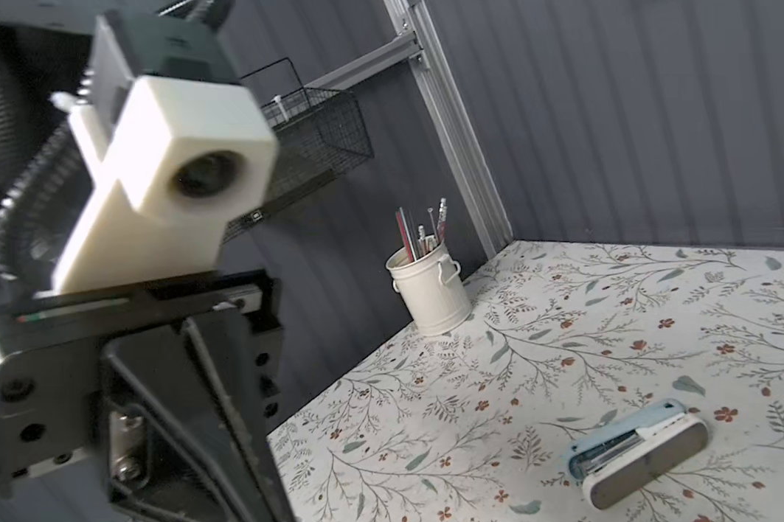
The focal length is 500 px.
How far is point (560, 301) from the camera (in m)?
0.668
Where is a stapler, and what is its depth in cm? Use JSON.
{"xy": [645, 443], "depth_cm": 37.8}
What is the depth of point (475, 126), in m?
0.896
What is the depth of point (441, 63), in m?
0.862
